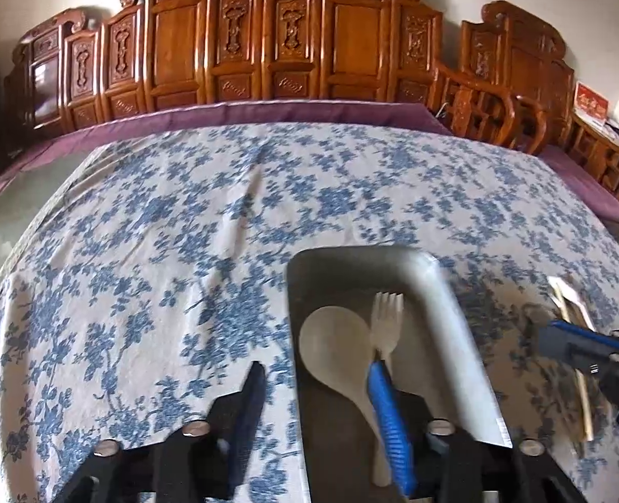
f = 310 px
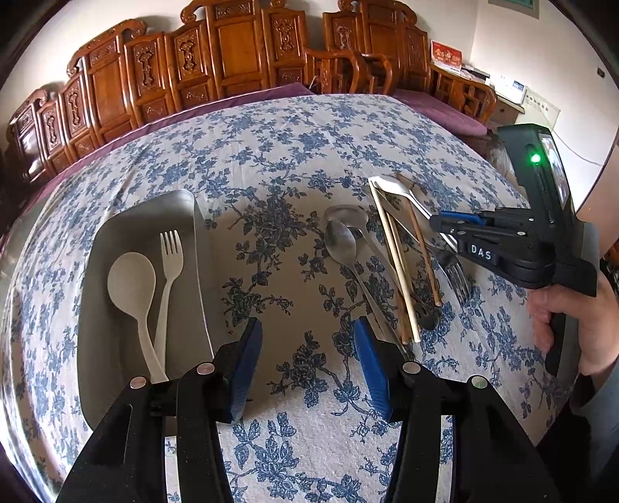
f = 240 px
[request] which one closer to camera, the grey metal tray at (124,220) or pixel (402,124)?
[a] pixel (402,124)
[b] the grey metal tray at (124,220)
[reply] b
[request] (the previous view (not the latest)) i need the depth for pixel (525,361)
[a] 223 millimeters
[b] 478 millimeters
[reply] a
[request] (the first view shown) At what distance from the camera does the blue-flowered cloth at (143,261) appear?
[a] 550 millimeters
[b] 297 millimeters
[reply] b
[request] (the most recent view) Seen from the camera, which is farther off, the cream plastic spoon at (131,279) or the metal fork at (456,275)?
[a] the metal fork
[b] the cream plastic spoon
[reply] a
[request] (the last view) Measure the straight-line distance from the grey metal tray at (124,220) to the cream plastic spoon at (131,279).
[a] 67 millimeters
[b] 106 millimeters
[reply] a
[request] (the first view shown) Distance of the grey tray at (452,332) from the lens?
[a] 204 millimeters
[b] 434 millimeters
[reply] a
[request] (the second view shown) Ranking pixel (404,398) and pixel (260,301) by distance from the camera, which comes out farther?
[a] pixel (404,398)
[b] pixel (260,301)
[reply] b
